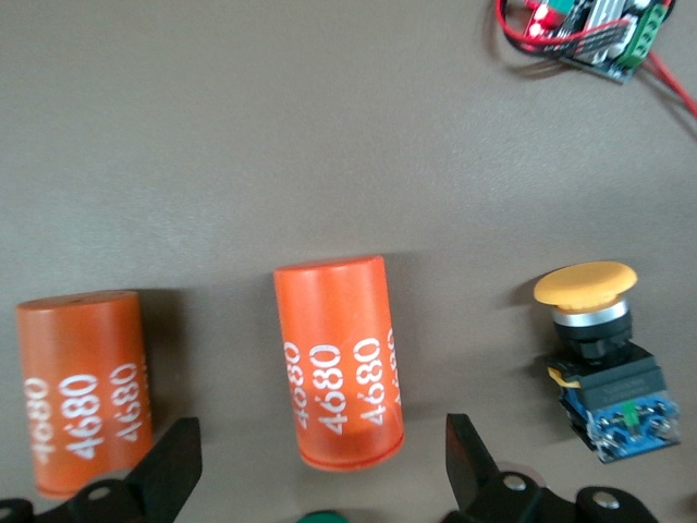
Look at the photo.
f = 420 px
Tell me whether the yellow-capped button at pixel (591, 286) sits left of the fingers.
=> No
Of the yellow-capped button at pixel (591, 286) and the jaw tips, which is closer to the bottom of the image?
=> The jaw tips
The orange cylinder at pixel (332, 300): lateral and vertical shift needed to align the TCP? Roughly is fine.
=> Right 0 inches; up 2 inches
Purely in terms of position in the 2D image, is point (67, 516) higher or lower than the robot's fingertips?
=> Lower
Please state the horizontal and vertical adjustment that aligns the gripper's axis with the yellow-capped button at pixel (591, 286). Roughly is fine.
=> Right 4 inches; up 2 inches
